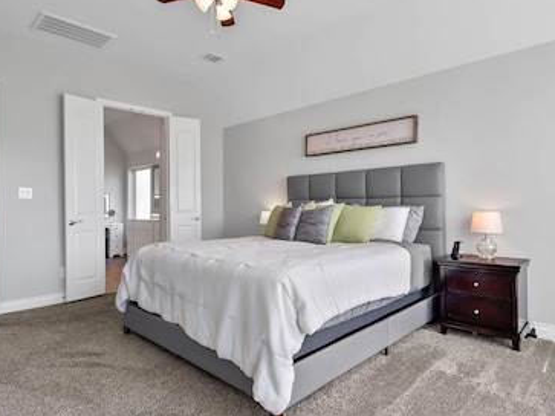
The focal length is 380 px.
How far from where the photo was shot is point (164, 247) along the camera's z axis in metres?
3.02

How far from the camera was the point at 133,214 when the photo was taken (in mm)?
9026

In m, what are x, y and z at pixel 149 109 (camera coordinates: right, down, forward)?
(-1.67, -1.29, 5.13)

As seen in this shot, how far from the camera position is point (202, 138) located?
580 cm

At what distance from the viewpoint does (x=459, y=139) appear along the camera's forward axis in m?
3.40

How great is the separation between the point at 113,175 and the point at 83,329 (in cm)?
622

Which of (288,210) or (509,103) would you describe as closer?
(509,103)

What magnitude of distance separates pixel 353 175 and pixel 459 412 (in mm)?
2670

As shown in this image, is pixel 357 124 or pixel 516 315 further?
pixel 357 124

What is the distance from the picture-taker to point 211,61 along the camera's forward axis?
4781mm

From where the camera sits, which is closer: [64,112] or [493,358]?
[493,358]

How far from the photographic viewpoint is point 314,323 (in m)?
1.94

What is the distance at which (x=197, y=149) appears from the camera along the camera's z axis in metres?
5.60

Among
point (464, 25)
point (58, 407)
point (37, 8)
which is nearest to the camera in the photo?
point (58, 407)

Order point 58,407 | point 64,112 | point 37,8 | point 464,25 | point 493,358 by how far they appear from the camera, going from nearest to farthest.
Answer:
point 58,407 < point 493,358 < point 464,25 < point 37,8 < point 64,112

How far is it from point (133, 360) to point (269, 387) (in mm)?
1305

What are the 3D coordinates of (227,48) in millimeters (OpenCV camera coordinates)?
(-546, -1802, 4365)

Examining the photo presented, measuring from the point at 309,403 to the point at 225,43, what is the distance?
371cm

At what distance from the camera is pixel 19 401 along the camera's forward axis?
213 centimetres

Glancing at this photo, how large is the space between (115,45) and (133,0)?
1.07m

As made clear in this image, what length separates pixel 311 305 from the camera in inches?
77.1

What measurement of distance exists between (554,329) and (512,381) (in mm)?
1013

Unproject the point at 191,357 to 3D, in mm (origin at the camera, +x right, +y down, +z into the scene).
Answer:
(-536, 960, 2421)
